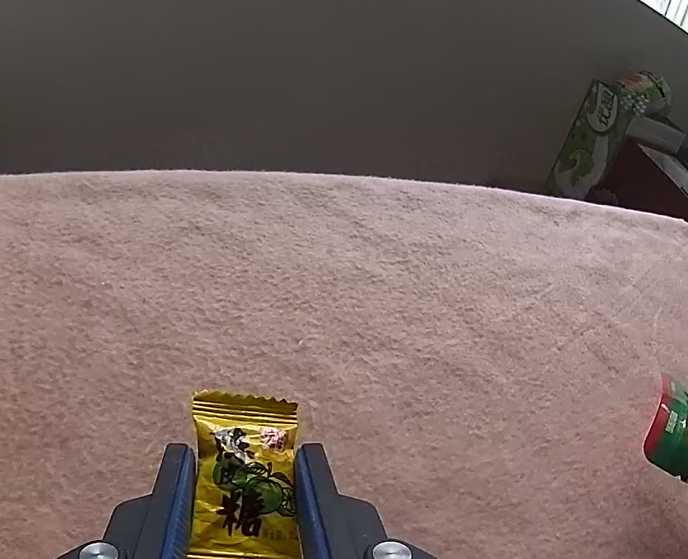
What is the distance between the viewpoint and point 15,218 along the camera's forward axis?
194 mm

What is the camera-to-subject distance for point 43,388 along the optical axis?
142mm

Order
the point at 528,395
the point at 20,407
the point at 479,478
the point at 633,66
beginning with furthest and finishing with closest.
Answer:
1. the point at 633,66
2. the point at 528,395
3. the point at 479,478
4. the point at 20,407

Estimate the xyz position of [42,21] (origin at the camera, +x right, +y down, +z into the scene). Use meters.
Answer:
(-0.348, -0.331, 0.482)

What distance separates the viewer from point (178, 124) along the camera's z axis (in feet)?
2.126

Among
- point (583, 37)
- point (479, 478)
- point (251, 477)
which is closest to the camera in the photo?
point (251, 477)

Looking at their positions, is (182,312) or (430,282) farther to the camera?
(430,282)

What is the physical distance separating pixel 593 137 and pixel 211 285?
833 millimetres

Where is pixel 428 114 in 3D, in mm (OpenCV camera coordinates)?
(138, -257, 758)

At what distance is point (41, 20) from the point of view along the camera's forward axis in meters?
0.481

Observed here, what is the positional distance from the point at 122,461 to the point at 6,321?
7.4cm

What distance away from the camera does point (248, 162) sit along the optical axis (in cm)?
72.5

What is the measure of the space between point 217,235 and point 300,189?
0.191 ft

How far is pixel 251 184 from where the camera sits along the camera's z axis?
0.251 m

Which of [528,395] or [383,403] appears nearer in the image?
[383,403]

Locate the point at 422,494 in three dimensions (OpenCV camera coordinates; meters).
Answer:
(0.028, 0.070, 0.156)

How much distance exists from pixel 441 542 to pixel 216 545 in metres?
0.080

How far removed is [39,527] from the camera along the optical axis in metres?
0.111

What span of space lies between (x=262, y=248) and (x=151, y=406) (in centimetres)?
9.1

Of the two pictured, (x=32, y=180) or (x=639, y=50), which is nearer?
(x=32, y=180)

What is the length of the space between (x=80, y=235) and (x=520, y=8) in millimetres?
729

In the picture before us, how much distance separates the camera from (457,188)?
30.5cm

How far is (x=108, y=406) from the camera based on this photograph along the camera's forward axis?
0.478 feet
